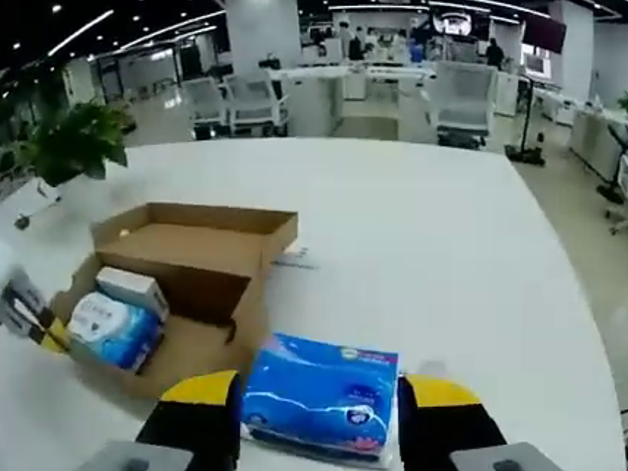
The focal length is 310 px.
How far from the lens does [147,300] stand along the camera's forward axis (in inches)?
14.31

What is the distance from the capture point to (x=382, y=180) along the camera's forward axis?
2.351 feet

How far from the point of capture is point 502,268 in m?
0.44

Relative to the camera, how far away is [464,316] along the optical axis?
14.78 inches

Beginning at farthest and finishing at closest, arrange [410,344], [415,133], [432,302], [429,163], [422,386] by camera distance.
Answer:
[415,133] → [429,163] → [432,302] → [410,344] → [422,386]

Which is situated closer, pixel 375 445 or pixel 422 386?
pixel 422 386

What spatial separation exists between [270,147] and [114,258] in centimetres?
68.7

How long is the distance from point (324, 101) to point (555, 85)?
263.7 cm

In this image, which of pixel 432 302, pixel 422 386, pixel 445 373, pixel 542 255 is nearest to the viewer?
pixel 422 386

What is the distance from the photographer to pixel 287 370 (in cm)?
25.9

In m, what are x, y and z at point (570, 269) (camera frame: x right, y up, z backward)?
(0.463, -0.060, -0.415)

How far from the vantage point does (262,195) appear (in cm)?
69.5

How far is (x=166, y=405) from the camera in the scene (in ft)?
0.25

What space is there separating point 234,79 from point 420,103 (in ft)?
5.98

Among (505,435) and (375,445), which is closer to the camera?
(375,445)

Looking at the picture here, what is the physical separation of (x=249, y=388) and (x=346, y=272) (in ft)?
0.84

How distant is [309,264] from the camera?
0.49 m

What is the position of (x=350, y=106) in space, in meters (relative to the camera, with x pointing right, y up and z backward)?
(0.556, 1.962, -4.377)

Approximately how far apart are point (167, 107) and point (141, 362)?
5930 mm

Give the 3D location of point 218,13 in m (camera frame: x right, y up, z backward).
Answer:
(-1.831, 4.321, -4.666)

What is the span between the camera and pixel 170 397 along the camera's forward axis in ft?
0.26

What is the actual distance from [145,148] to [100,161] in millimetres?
620

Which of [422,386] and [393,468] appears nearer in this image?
[422,386]
